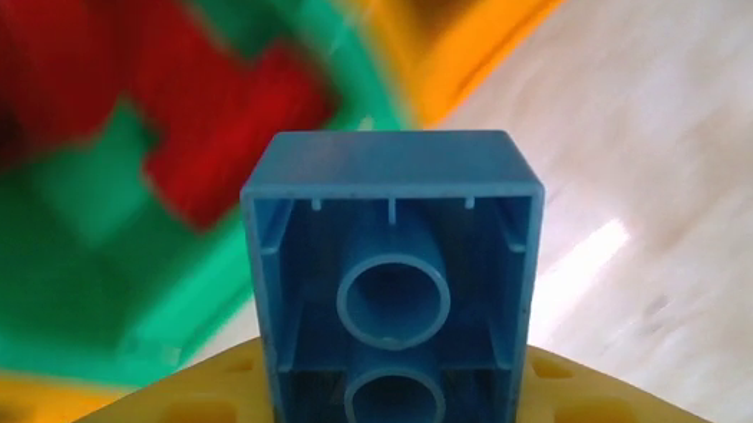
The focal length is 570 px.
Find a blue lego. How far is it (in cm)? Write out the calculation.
Location: (392, 241)
Edge pixels: (260, 319), (527, 319)
Apparent size = 527 - 260 = 267 px
Actual size ≈ 3.0 cm
Depth = focal length × actual size / apparent size = 570 × 3.0 / 267 = 6.4 cm
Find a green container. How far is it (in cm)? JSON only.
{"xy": [73, 278], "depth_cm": 18.0}
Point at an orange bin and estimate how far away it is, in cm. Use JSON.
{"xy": [443, 33], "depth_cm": 17.4}
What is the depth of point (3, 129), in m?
0.170
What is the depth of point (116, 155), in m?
0.203
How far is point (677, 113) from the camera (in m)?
0.241
